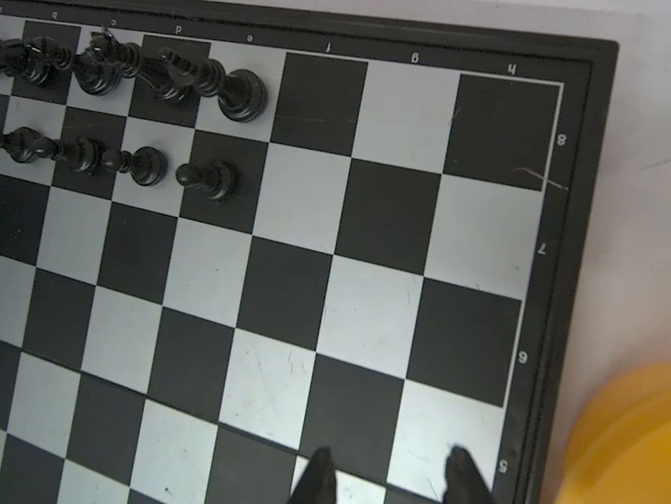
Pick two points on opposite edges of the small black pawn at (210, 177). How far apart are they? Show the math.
Actual size ≈ 2.3 cm
Opposite edges: (181, 164), (234, 188)
Apparent size = √((234 - 181)² + (188 - 164)²) = 58 px
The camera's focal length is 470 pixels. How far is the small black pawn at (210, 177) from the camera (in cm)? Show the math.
Distance from the camera = focal length × actual size / apparent size = 470 × 2.3 / 58 = 18.6 cm
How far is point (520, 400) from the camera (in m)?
0.160
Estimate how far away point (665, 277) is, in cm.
16.9
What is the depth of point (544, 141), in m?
0.163
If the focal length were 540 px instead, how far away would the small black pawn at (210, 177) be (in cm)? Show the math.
Distance from the camera = focal length × actual size / apparent size = 540 × 2.3 / 58 = 21.4 cm
